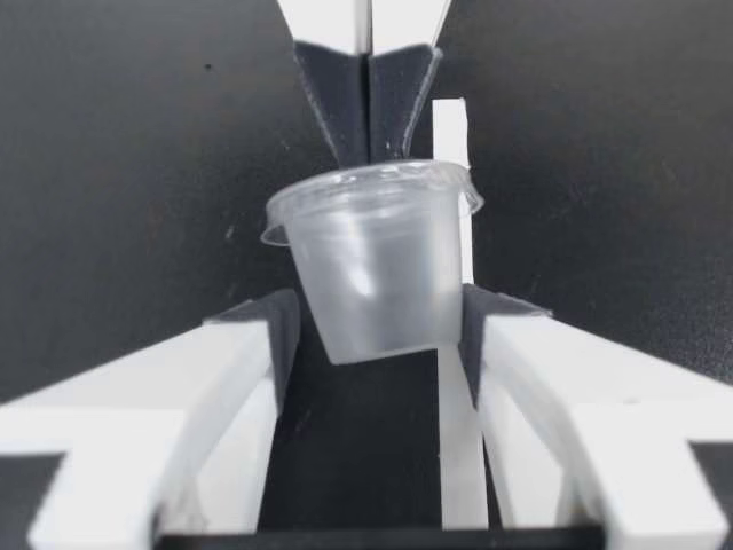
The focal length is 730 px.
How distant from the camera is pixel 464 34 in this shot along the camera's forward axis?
0.173m

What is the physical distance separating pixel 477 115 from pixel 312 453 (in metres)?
0.082

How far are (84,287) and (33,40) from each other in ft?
0.224

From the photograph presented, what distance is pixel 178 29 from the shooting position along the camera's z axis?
0.582 ft

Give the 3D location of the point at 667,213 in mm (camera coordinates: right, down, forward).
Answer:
(59, -12, 156)

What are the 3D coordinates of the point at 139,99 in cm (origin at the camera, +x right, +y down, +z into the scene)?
(-5.8, -4.0, 17.1)

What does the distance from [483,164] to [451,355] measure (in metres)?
0.043

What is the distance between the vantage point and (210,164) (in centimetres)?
16.4

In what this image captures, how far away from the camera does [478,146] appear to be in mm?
163

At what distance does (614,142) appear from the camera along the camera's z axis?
0.162m

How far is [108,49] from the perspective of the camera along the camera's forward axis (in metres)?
0.176

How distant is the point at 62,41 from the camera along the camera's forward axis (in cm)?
17.8

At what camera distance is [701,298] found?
14.9cm

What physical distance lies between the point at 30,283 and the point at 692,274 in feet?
0.456

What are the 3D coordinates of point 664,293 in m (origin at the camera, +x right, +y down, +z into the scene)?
(0.056, 0.005, 0.150)

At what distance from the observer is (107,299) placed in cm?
15.4

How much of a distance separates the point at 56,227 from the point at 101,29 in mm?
53

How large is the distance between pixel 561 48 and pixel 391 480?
0.105m
